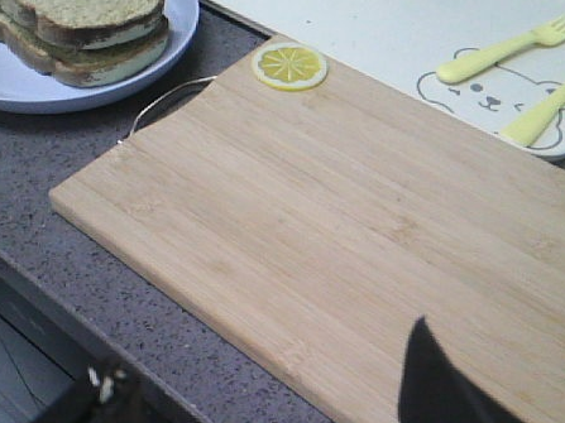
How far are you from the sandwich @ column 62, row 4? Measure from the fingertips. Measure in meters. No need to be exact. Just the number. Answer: 0.41
